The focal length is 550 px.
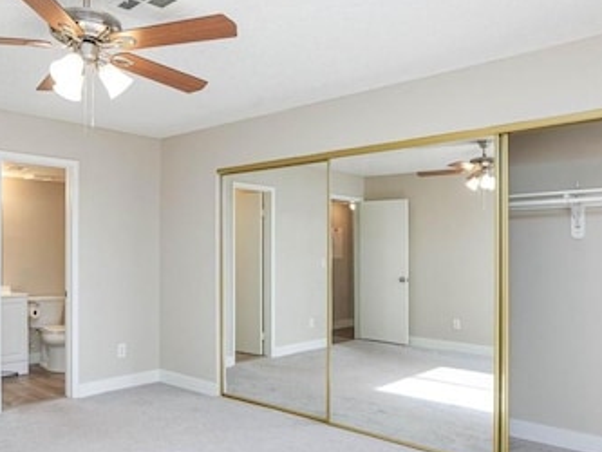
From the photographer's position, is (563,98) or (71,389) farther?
(71,389)

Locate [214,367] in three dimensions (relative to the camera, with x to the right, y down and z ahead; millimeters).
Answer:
(-819, 1317, 4995)

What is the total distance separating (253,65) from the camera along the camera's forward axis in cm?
349

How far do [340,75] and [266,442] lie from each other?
2.54 meters

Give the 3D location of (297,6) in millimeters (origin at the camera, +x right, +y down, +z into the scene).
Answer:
(-29, -1046, 2680)

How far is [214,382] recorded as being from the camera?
4.98 meters

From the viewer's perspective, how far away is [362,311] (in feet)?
14.8

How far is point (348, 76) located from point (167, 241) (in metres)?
2.64

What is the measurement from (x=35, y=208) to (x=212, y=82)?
3.88 m

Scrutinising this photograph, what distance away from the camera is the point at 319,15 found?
279cm

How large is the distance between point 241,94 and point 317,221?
1170 mm

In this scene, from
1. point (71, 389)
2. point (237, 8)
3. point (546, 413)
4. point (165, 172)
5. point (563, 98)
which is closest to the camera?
point (237, 8)

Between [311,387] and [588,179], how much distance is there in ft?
8.36

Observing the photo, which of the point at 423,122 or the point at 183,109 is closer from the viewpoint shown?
the point at 423,122

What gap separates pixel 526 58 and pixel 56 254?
18.4 ft

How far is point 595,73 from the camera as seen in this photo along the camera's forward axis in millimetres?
3143

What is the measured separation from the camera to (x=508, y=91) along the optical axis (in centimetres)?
342

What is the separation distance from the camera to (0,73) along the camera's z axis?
3.45 meters

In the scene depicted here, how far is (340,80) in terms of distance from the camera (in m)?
3.84

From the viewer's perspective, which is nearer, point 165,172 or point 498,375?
point 498,375

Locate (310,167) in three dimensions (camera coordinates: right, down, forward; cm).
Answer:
(5, -47, 450)

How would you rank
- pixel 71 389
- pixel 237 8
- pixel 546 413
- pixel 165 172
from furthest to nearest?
1. pixel 165 172
2. pixel 71 389
3. pixel 546 413
4. pixel 237 8

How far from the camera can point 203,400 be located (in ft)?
15.7
